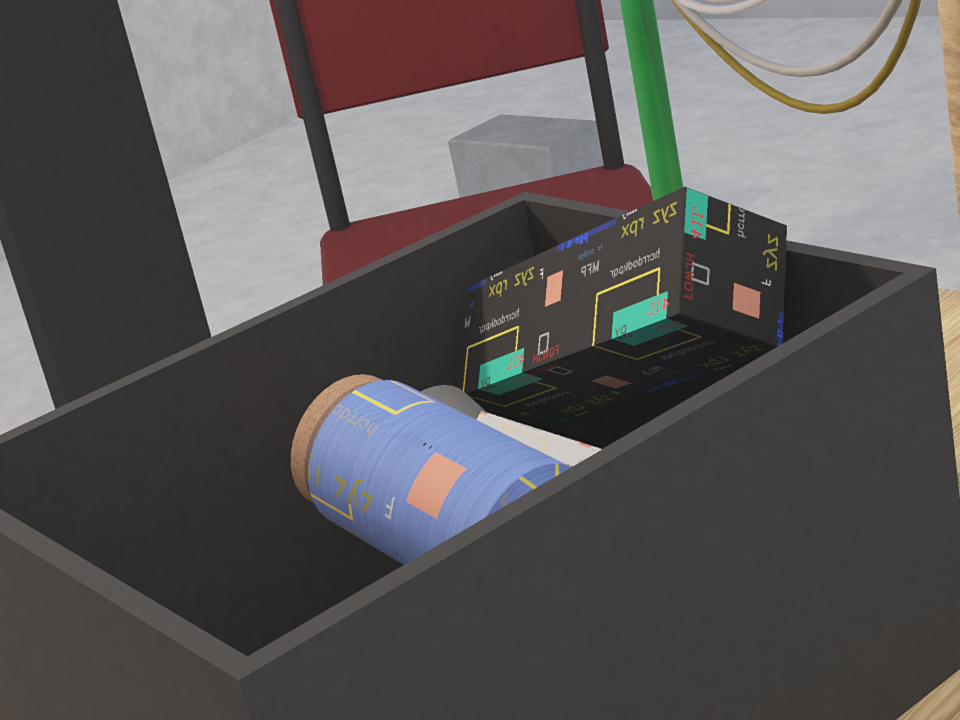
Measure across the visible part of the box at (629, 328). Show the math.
Physical size ≈ 9.6 cm
Opposite edges: (596, 227), (650, 391)
Apparent size = √((650 − 596)² + (391 − 227)²) = 173 px
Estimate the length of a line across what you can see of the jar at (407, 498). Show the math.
Physical size ≈ 7.5 cm
Opposite edges: (382, 551), (453, 408)
Apparent size = √((453 − 382)² + (551 − 408)²) = 160 px
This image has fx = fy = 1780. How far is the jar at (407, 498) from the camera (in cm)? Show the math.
Depth = focal length × physical size / apparent size = 1780 × 7.5 / 160 = 83.4 cm
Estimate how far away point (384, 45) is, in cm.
232.2
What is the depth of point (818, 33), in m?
4.576
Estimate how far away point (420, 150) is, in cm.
432.1
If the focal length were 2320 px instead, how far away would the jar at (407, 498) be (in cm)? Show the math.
Depth = focal length × physical size / apparent size = 2320 × 7.5 / 160 = 108.8 cm
